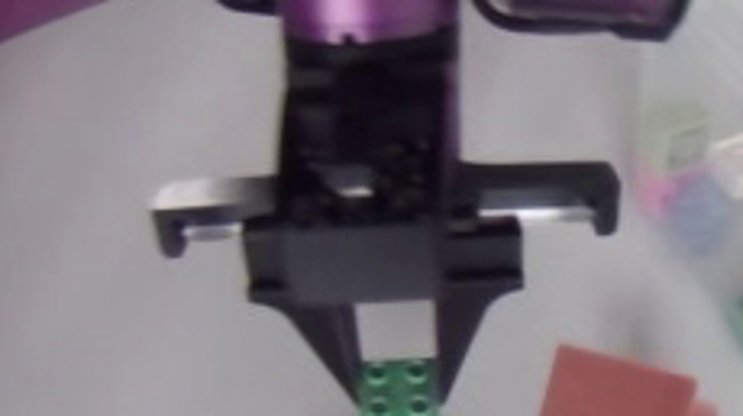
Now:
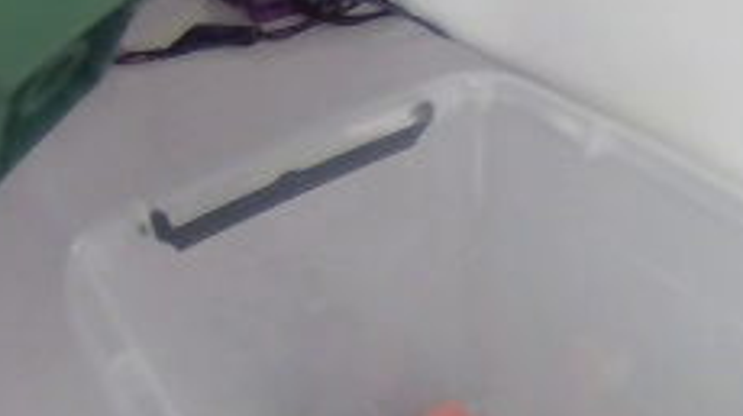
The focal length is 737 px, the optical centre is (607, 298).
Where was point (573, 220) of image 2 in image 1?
out of view
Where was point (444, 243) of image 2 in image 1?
out of view
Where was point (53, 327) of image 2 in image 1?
out of view
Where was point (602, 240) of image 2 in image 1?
out of view
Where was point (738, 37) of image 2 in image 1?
out of view
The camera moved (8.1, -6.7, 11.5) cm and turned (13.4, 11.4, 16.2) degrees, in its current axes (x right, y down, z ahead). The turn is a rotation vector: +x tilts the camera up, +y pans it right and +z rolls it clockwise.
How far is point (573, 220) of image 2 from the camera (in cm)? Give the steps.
In image 1: out of view, so can't triangulate
Depth by eye: about 27.6 cm
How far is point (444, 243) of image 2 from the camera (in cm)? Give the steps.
In image 1: out of view, so can't triangulate
Depth by eye: about 31.0 cm
